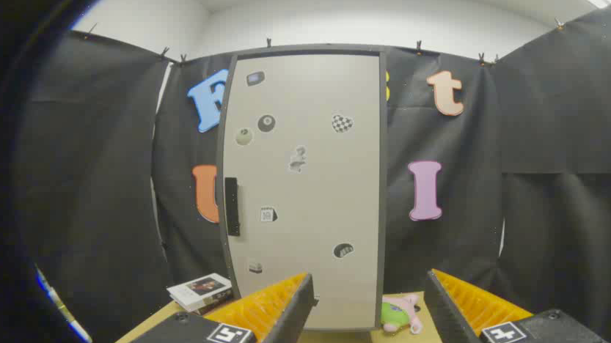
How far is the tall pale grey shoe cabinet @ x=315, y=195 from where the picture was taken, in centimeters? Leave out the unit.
51.9

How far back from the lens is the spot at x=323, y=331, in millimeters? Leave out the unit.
514

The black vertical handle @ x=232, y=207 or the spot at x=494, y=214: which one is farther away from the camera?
spot at x=494, y=214

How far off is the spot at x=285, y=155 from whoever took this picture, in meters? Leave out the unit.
0.530

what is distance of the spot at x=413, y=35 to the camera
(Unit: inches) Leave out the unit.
44.2

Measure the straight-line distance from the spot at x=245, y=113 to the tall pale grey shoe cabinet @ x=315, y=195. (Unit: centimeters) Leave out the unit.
28.1

